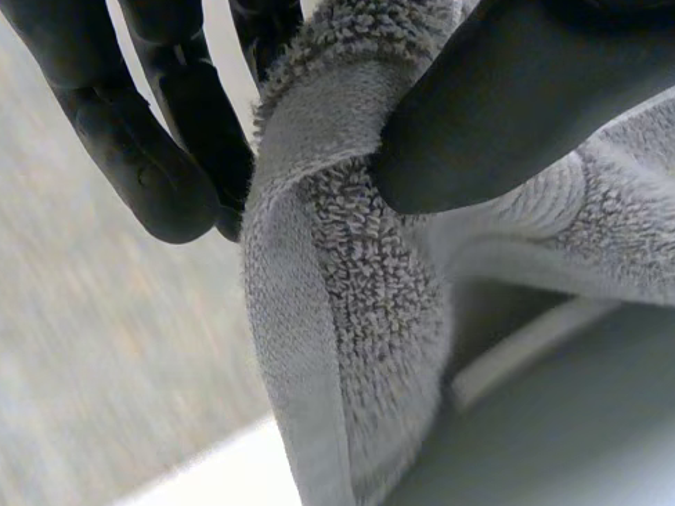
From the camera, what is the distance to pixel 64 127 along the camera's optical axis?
51.3cm

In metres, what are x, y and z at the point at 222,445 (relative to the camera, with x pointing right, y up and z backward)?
(-0.120, -0.201, -0.566)

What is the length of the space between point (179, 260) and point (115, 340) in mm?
100

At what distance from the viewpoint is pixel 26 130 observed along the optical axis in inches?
19.83

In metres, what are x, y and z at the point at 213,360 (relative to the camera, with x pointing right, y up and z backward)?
(-0.129, -0.112, -0.565)

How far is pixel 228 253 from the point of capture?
0.566 metres

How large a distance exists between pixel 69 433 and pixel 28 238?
0.193m

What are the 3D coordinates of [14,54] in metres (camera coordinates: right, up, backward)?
(-0.301, 0.185, -0.497)

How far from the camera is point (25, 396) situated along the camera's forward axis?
51.4 centimetres

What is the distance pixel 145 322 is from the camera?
1.782 ft

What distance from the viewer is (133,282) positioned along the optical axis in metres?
0.538

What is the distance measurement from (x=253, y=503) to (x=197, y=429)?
14.5cm

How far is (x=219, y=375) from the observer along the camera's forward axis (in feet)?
1.861

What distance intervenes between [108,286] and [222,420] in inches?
7.13

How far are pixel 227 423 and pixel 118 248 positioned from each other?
0.214 meters

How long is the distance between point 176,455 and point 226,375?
95 mm

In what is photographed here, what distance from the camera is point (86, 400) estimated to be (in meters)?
0.530

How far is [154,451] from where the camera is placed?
0.551 m
